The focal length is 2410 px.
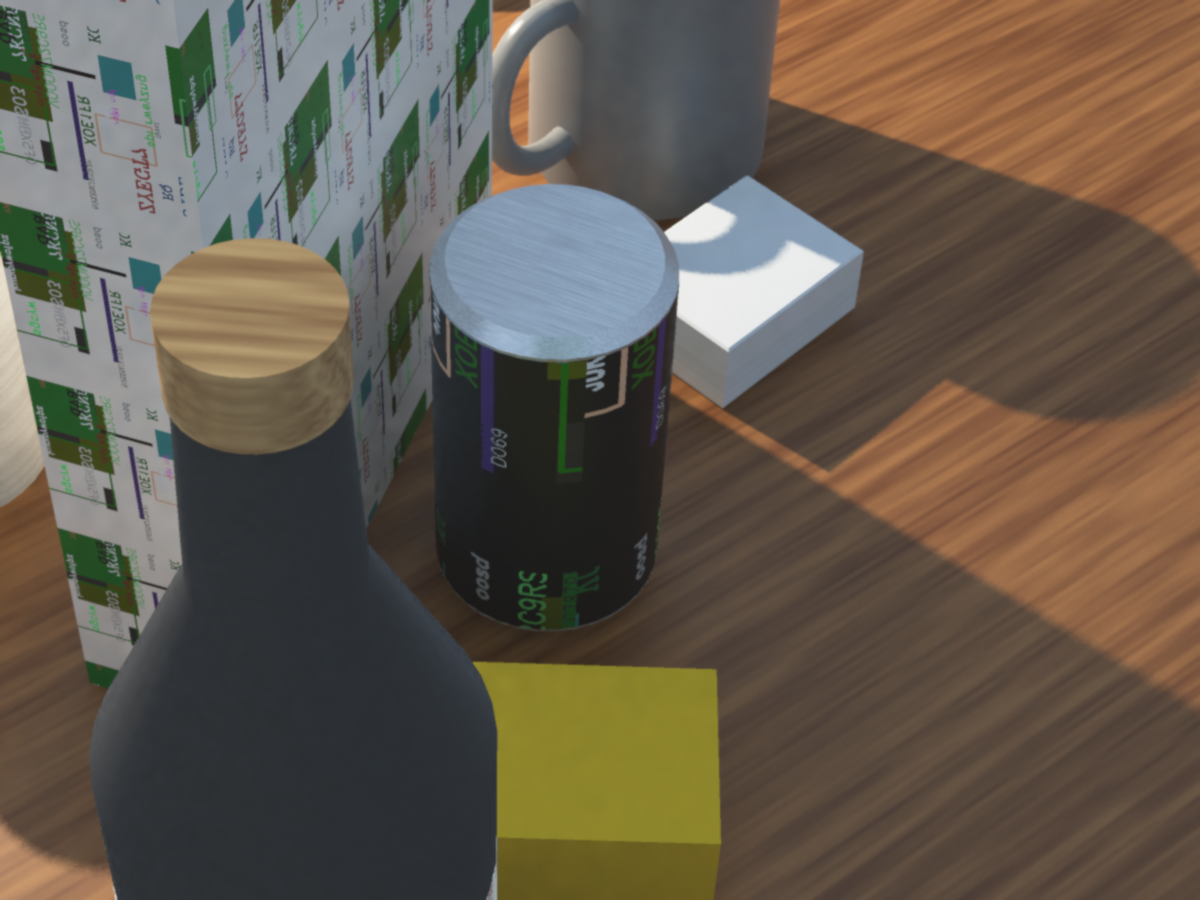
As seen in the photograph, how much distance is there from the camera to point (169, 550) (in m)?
0.62

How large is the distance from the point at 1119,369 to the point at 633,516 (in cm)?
19.7

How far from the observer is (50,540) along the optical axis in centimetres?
72.0

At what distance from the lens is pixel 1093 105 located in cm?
87.2

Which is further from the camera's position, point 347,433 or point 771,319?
point 771,319

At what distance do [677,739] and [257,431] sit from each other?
28.9 centimetres

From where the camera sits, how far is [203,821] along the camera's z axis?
42.0 centimetres

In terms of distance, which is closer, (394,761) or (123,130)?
(394,761)

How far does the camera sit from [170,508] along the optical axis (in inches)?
24.07

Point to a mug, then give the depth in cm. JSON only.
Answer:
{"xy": [639, 97], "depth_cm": 78.3}

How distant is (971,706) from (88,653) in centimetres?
25.1

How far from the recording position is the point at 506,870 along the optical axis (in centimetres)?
62.3

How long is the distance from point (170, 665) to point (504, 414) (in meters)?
0.23

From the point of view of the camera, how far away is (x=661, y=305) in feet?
2.05

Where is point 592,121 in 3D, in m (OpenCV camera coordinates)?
(-0.002, -0.109, 0.797)

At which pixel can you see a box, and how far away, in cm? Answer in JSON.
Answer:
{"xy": [754, 287], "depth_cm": 76.4}

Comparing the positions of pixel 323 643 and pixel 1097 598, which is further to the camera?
pixel 1097 598

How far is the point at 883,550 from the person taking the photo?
72.9 centimetres

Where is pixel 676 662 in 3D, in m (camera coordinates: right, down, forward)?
(0.022, 0.062, 0.698)
